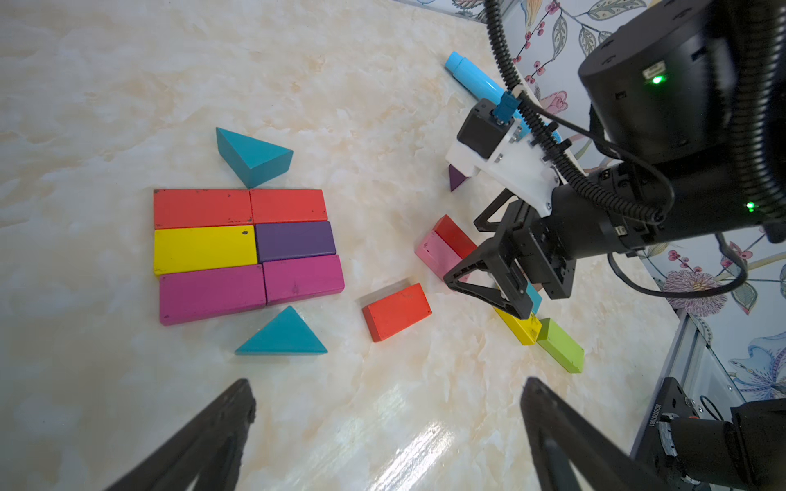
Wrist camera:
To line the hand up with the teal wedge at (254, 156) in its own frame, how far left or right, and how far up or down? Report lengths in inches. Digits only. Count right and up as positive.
-4.2, 1.7
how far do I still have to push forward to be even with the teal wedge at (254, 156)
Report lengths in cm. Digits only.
16.1
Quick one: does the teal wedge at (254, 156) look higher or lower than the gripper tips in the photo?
higher
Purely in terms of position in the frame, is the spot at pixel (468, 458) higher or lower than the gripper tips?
lower
